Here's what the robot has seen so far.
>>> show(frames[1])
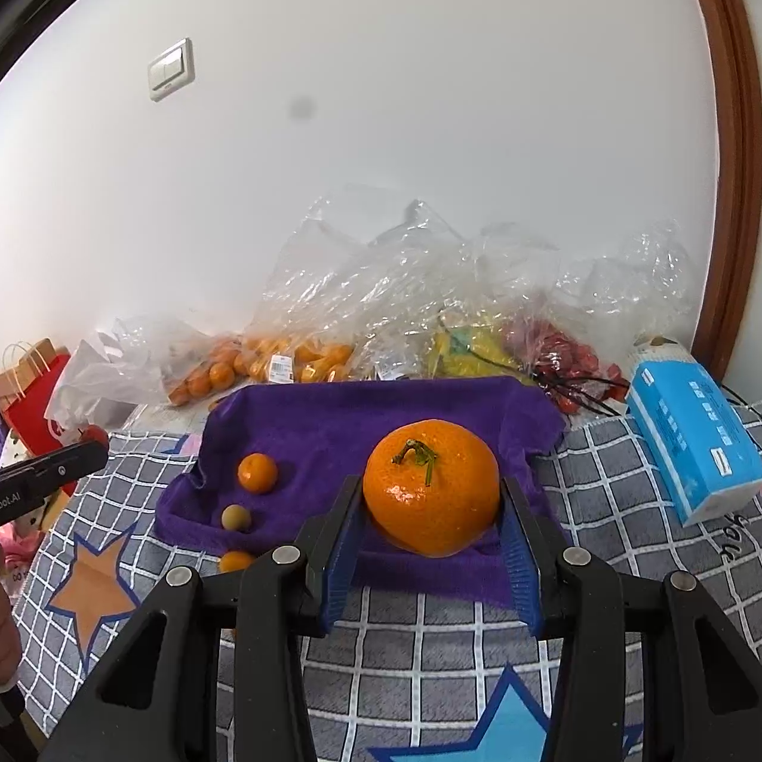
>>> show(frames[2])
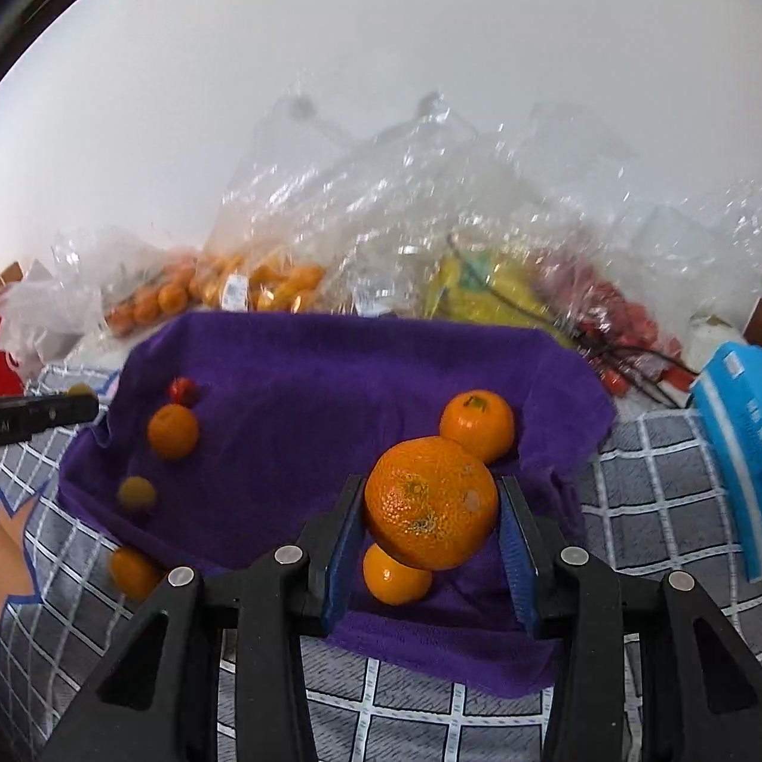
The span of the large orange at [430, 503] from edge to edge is 40 millimetres.
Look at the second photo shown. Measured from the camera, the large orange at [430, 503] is 98 millimetres away.
